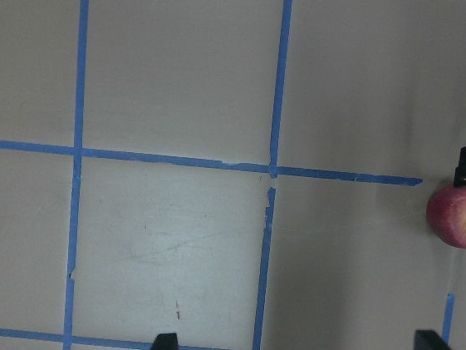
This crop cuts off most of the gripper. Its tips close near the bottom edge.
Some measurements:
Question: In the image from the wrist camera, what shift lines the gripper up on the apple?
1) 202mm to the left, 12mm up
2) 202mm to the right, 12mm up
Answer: 2) 202mm to the right, 12mm up

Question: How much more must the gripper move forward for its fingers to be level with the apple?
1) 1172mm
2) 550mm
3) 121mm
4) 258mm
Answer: 4) 258mm

